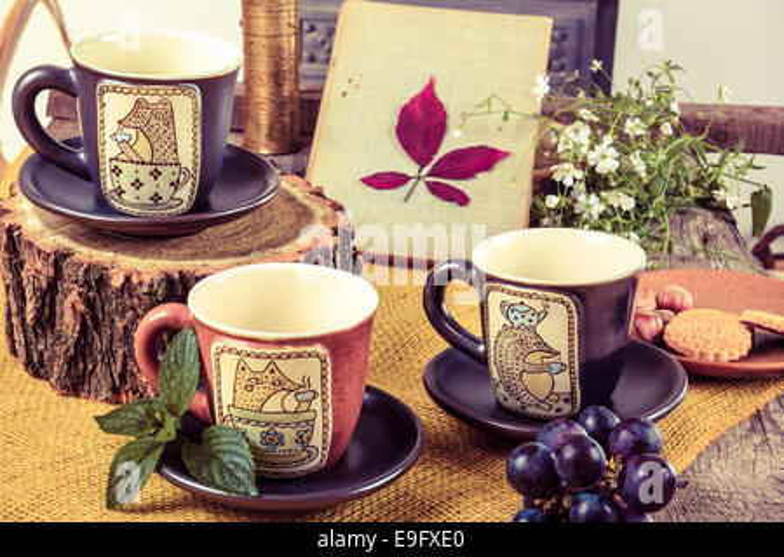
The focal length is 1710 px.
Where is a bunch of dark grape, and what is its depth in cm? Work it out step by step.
Position in the image: (593, 470)
Opposite edges: (507, 477), (669, 465)
Apparent size = sqrt((669 - 507)**2 + (477 - 465)**2) = 162 px
Actual size ~ 8.0 cm
Distance = focal length * actual size / apparent size = 1710 * 8.0 / 162 = 84.4 cm
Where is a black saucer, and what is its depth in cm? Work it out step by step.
Position in the image: (344, 481)
Opposite edges: (169, 481), (420, 442)
Apparent size = sqrt((420 - 169)**2 + (481 - 442)**2) = 254 px
Actual size ~ 13.2 cm
Distance = focal length * actual size / apparent size = 1710 * 13.2 / 254 = 88.9 cm
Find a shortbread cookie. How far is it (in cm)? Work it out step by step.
Position in the image: (708, 335)
Opposite edges: (664, 329), (750, 342)
Apparent size = sqrt((750 - 664)**2 + (342 - 329)**2) = 87 px
Actual size ~ 5.2 cm
Distance = focal length * actual size / apparent size = 1710 * 5.2 / 87 = 102.2 cm
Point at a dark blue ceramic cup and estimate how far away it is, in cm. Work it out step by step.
Position in the image: (140, 117)
Opposite edges: (14, 115), (229, 117)
Apparent size = sqrt((229 - 14)**2 + (117 - 115)**2) = 215 px
Actual size ~ 12.4 cm
Distance = focal length * actual size / apparent size = 1710 * 12.4 / 215 = 98.6 cm
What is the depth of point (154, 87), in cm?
96.7
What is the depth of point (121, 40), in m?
1.034
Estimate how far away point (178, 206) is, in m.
1.006
